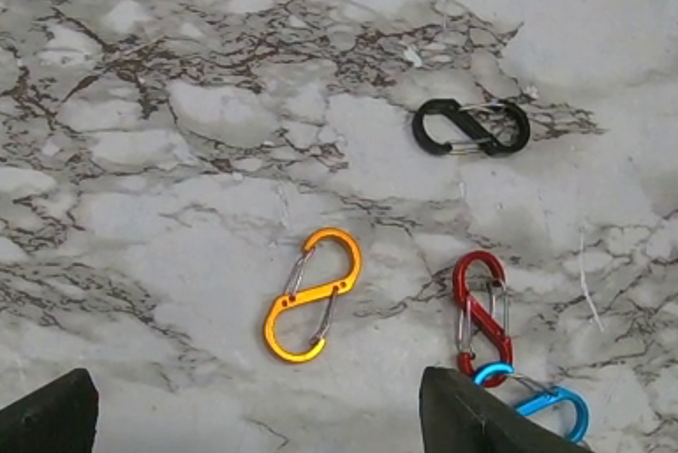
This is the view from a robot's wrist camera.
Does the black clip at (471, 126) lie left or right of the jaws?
right
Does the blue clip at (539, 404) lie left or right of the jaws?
right
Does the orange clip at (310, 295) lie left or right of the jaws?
right
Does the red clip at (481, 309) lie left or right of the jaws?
right
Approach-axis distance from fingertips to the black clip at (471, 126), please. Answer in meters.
0.143
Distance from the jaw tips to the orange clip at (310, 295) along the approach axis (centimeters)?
7.3
